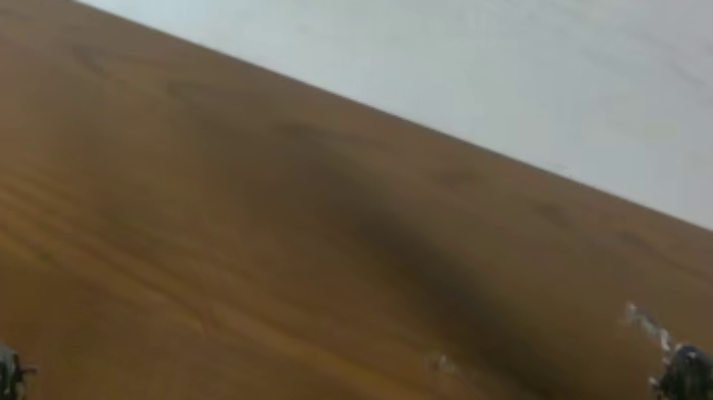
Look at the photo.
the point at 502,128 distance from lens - 613 mm.
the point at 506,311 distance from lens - 415 mm.
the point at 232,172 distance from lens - 457 mm.
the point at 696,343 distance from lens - 448 mm.
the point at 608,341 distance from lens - 420 mm.
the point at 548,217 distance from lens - 538 mm.
